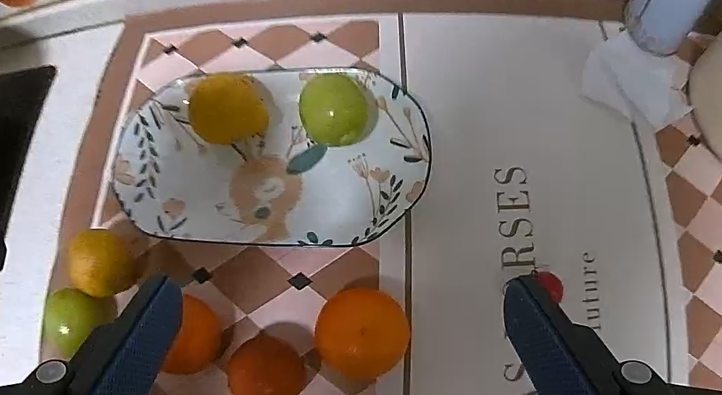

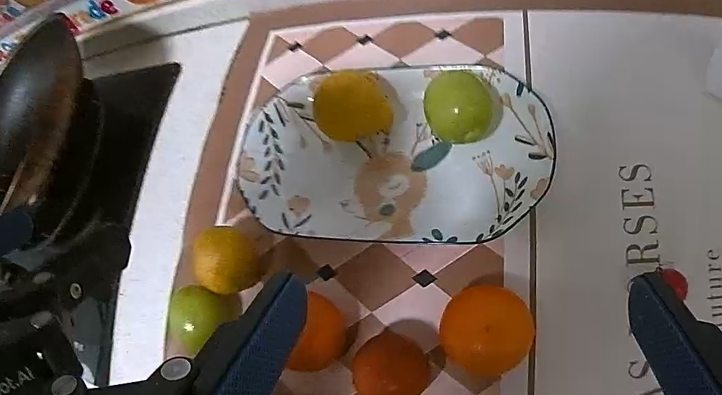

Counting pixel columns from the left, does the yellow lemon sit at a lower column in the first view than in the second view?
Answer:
Yes.
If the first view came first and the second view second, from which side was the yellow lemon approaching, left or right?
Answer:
Left.
